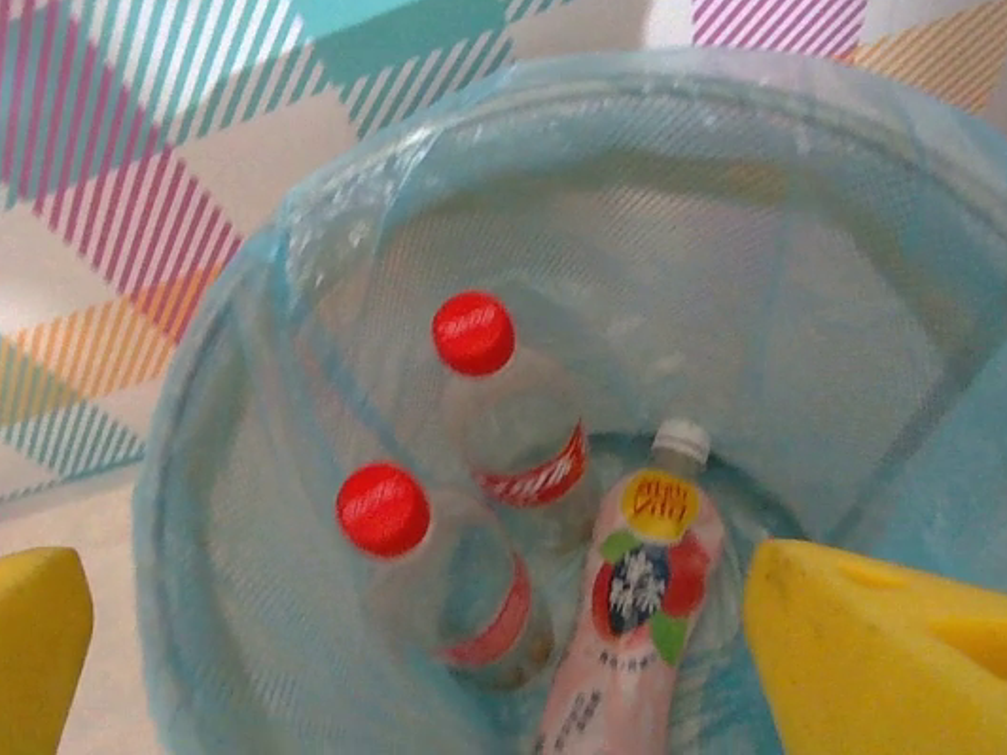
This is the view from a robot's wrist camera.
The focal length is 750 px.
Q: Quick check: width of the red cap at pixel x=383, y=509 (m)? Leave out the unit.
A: 0.030
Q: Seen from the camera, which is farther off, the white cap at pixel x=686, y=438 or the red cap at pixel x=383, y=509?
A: white cap
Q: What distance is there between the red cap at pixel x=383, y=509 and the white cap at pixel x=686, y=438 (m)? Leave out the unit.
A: 0.251
